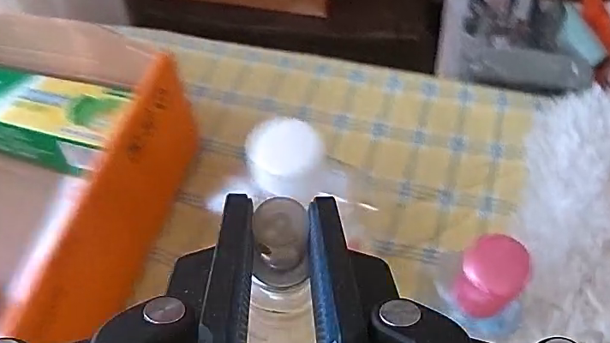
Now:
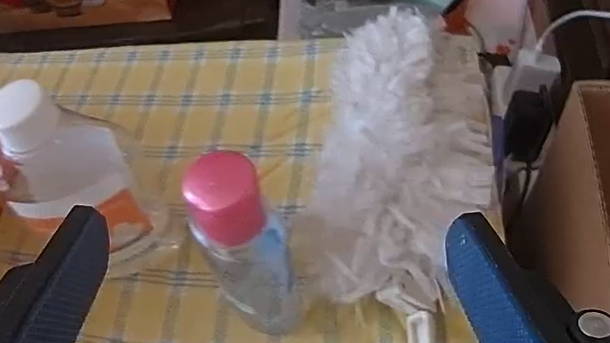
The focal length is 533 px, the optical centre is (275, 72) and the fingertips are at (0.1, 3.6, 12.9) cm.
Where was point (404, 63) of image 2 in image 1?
[607, 148]
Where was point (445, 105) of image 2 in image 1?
out of view
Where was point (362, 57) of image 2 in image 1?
[569, 133]
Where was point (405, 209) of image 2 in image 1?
[596, 291]
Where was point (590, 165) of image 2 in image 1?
out of view
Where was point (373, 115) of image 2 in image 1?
[578, 195]
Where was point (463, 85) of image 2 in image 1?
out of view
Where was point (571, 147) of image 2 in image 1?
out of view
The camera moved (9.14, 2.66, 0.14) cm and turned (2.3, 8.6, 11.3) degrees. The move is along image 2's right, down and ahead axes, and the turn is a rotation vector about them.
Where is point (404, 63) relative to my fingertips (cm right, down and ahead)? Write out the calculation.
Match in image 1: (607, 148)
Lens distortion: too large to triangulate
Depth by eye ≈ 30.5 cm
Right of the camera ≈ 7.6 cm
Down from the camera ≈ -0.5 cm
Offset = (right, down, depth) - fingertips = (7.6, -0.5, 30.5) - (0.1, 3.6, 12.9) = (7.5, -4.1, 17.6) cm
Is that point where the fingertips would close? no
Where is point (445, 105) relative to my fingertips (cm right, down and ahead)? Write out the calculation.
Match in image 1: out of view, so can't triangulate
Depth by eye ≈ 29.3 cm
Right of the camera ≈ 9.7 cm
Down from the camera ≈ 1.9 cm
Offset = (right, down, depth) - fingertips = (9.7, 1.9, 29.3) - (0.1, 3.6, 12.9) = (9.6, -1.7, 16.4) cm
Is that point where the fingertips would close? no
